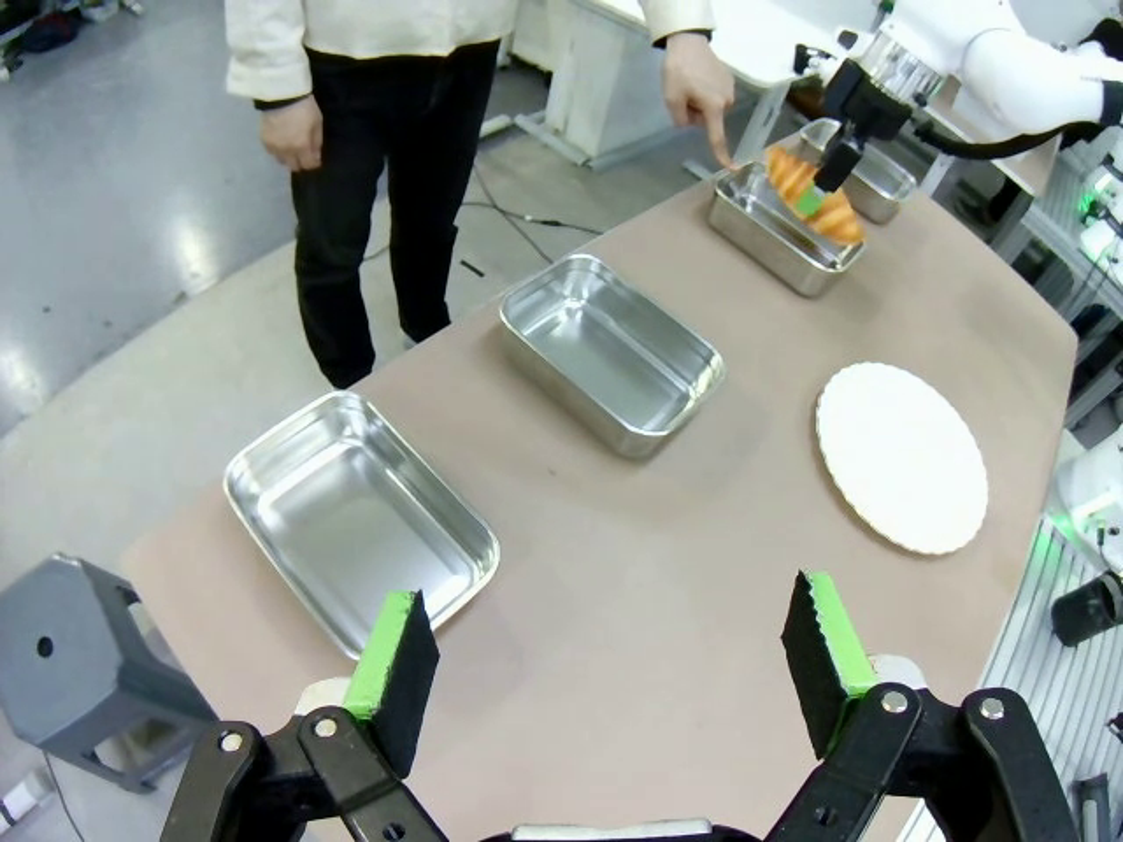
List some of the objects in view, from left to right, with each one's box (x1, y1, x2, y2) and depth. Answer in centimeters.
gray plastic stool: [0, 556, 216, 791]; 69.8 cm
rectangular metal tray: [225, 391, 498, 658]; 46.8 cm
rectangular metal tray: [500, 256, 725, 458]; 59.3 cm
rectangular metal tray: [709, 161, 865, 298]; 77.0 cm
rectangular metal tray: [797, 118, 918, 225]; 87.7 cm
white round plate: [816, 363, 988, 554]; 59.5 cm

